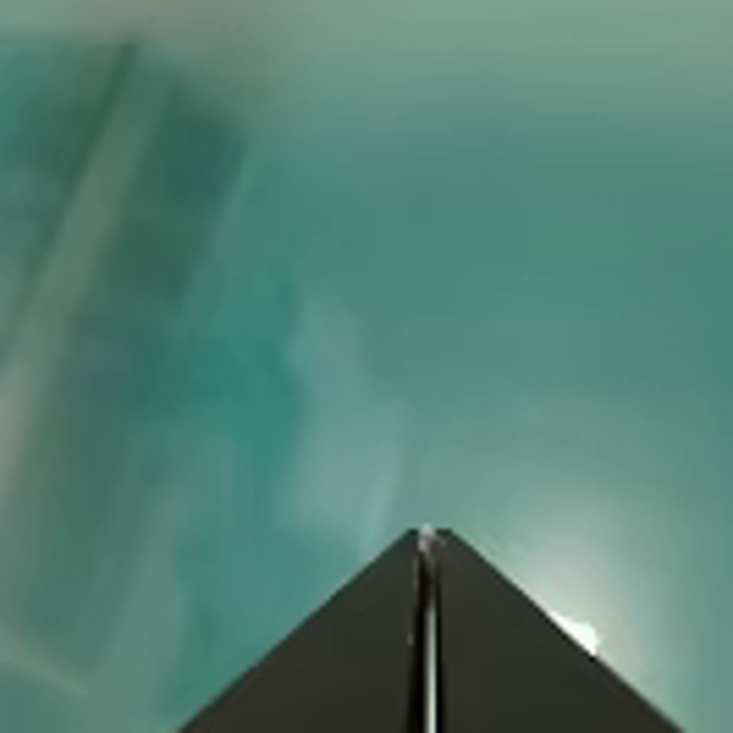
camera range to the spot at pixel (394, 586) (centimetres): 15
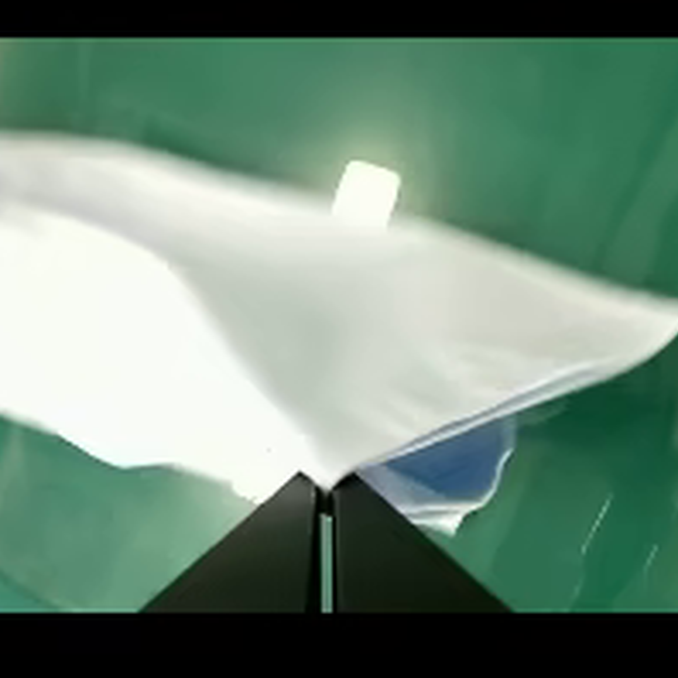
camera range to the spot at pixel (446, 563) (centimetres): 12
